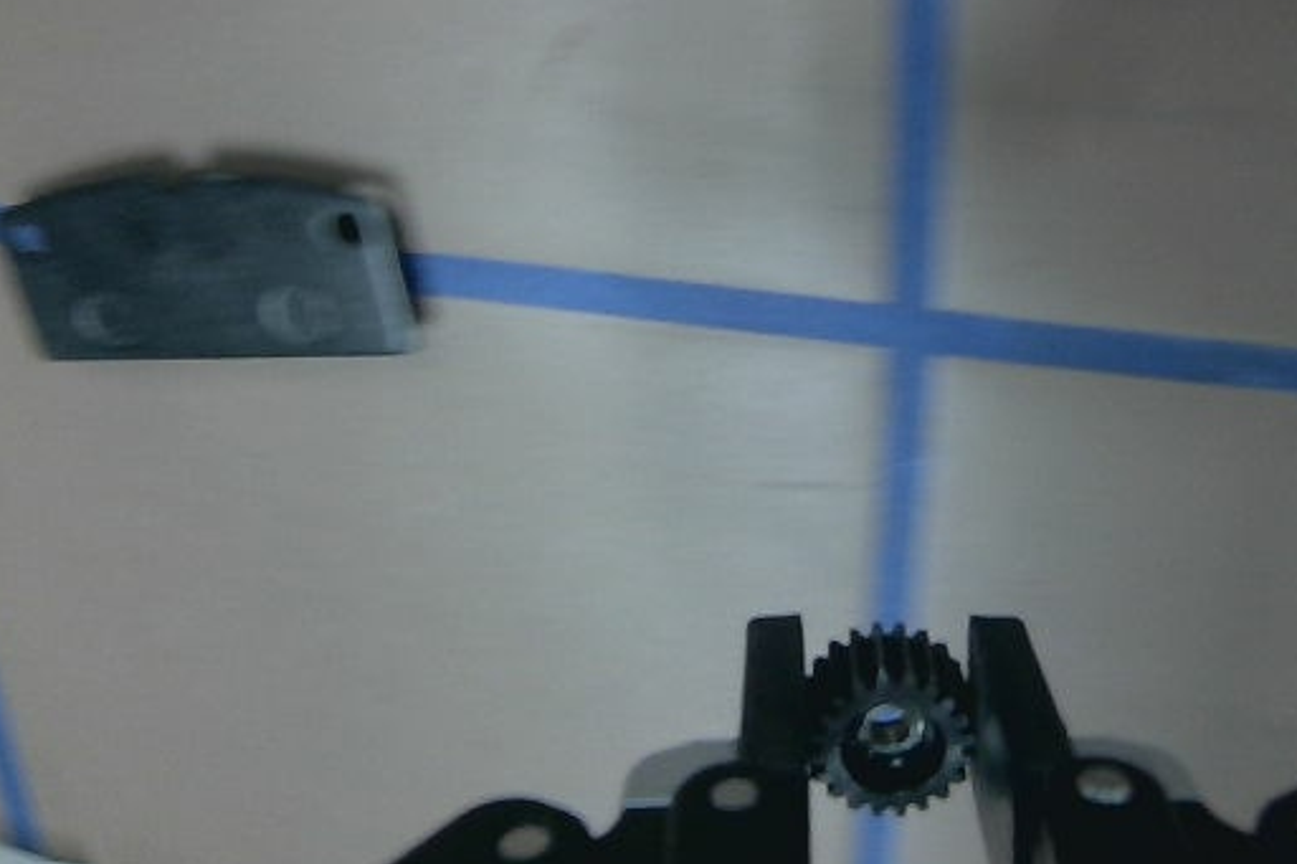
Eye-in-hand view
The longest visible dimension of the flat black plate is 8.4 centimetres.
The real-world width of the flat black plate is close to 3.9 centimetres.
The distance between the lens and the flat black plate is 25.3 centimetres.
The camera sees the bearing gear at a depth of 12.3 centimetres.
